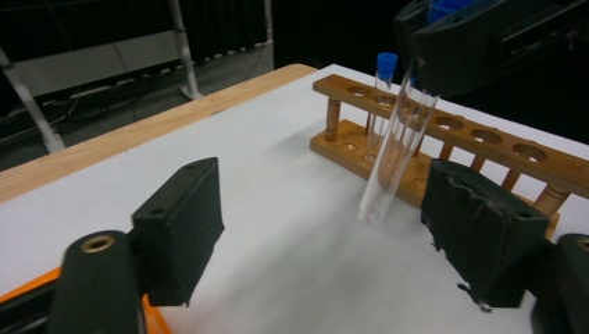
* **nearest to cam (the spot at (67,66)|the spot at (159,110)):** the spot at (67,66)
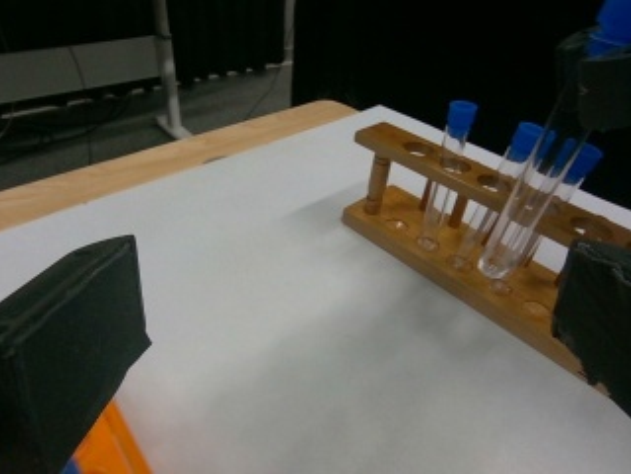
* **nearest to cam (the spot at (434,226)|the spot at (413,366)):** the spot at (413,366)
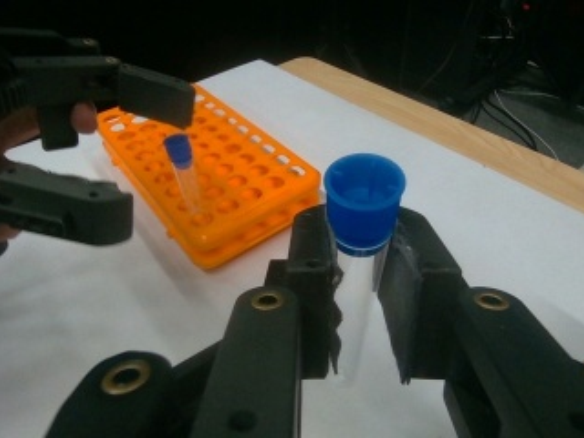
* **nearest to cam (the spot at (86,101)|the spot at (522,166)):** the spot at (86,101)
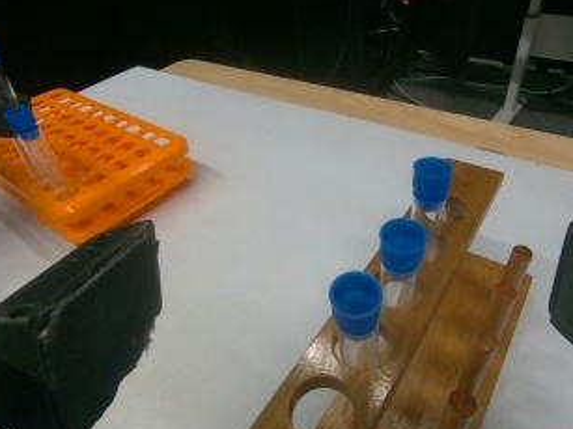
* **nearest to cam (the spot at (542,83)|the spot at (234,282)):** the spot at (234,282)
